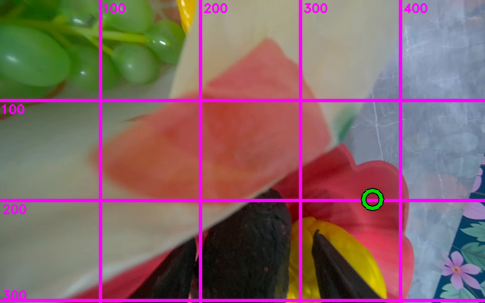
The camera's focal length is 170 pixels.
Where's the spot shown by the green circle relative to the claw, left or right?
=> right
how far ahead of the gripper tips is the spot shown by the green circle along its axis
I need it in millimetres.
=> 36 mm
